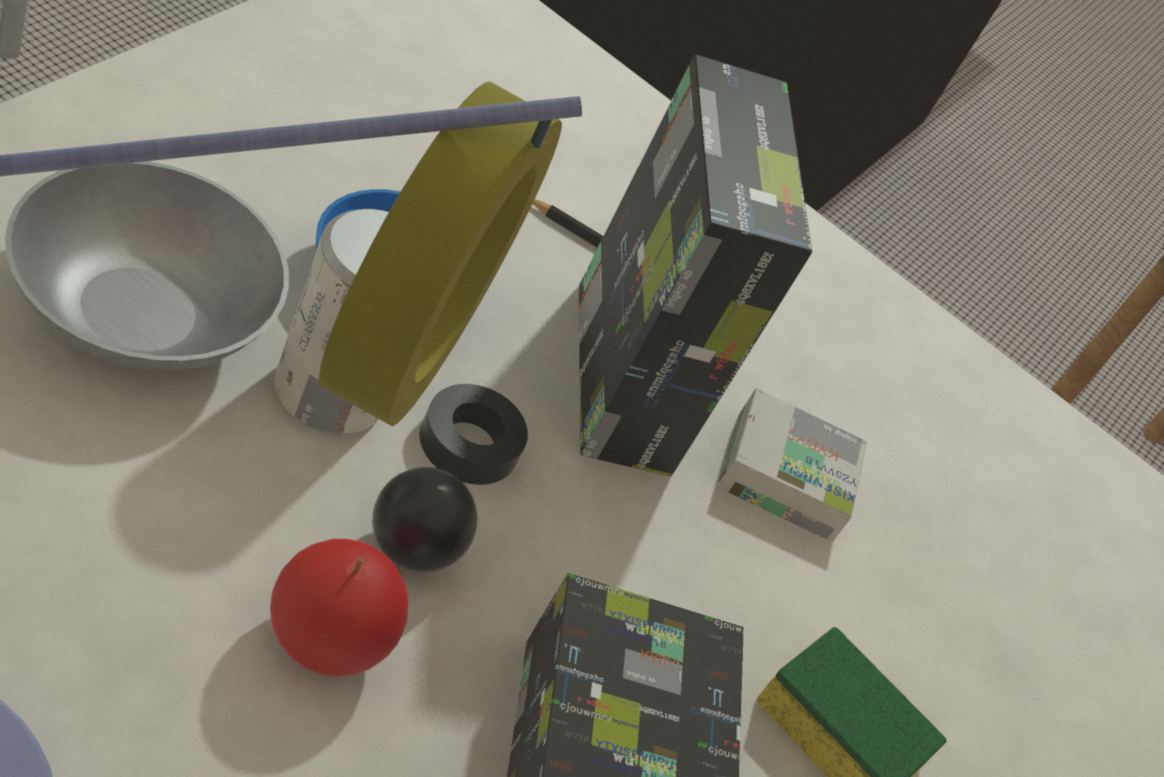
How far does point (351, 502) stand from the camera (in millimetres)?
928

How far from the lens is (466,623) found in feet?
2.957

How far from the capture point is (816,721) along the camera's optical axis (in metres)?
0.909

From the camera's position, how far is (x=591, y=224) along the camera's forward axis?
1163 millimetres

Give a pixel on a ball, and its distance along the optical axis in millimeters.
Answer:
[425, 519], 873 millimeters

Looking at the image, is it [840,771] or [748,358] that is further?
[748,358]

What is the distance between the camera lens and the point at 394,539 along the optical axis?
878mm

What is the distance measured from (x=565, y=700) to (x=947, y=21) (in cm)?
163.6

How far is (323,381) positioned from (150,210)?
532mm

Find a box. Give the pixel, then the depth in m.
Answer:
[689, 267], 0.900 m

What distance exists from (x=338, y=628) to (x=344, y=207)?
33.2cm

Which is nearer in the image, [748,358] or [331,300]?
[331,300]

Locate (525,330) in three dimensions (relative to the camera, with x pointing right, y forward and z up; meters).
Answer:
(-0.036, 1.069, 0.037)

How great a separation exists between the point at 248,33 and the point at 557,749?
60.7cm

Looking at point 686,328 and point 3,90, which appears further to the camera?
point 3,90

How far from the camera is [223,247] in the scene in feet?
3.249

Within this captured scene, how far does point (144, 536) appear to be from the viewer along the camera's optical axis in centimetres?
86.6

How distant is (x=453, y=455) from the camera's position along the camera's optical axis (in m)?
0.954

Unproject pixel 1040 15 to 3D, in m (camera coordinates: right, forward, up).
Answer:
(0.836, 3.044, 0.678)
